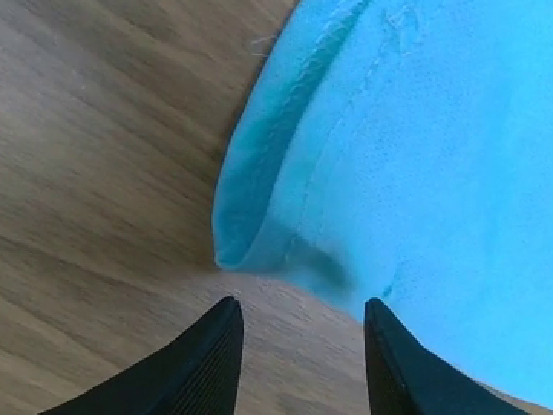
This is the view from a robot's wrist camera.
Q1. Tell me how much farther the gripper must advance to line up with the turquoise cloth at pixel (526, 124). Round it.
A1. That'd be 5 cm.

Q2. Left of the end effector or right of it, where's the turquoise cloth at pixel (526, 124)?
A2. The answer is right.

